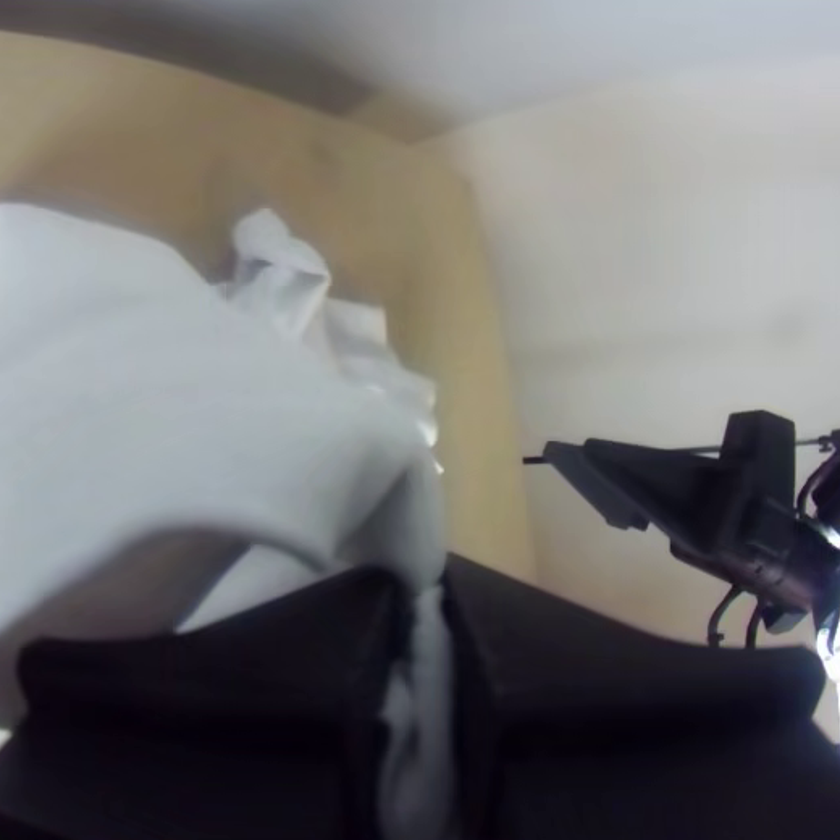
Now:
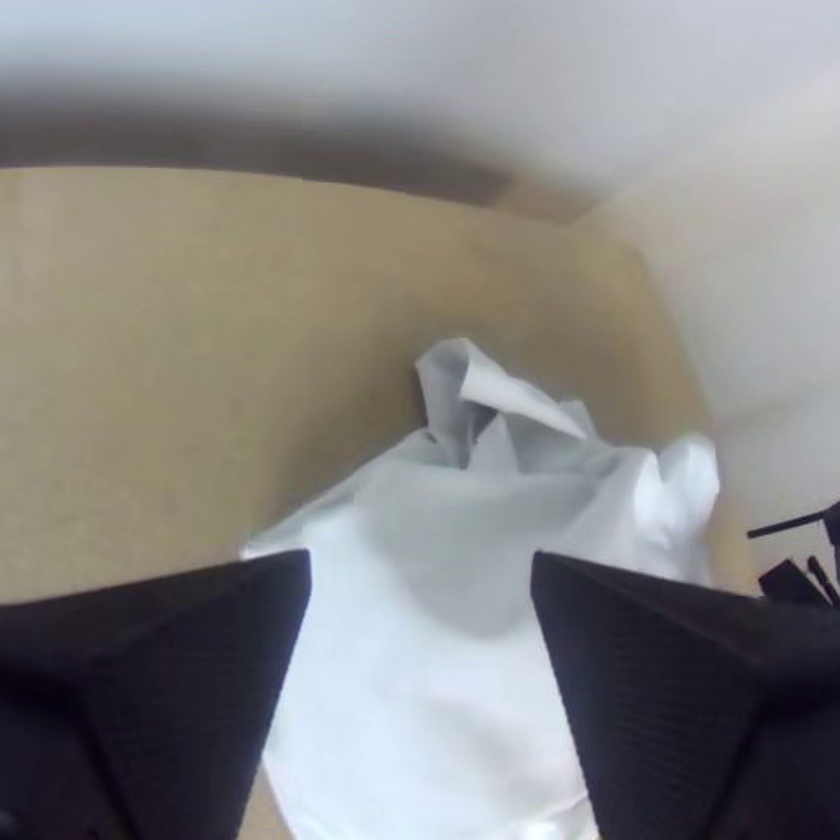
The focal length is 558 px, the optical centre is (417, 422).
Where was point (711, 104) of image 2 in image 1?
[582, 70]
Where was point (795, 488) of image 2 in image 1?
[581, 425]
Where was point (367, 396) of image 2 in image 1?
[198, 256]
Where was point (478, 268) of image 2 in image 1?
[313, 168]
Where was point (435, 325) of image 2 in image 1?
[258, 201]
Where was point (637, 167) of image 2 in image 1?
[494, 106]
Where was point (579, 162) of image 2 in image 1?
[440, 90]
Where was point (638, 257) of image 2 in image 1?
[465, 186]
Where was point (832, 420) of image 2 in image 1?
[631, 375]
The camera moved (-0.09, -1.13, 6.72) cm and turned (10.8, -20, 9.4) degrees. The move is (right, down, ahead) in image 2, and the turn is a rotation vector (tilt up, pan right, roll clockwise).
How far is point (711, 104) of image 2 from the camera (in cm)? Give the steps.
Match in image 1: (582, 70)
Lens distortion: too large to triangulate
Estimated depth ≈ 61.6 cm
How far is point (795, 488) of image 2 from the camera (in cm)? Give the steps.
Match in image 1: (581, 425)
Lens distortion: too large to triangulate
Estimated depth ≈ 138.3 cm
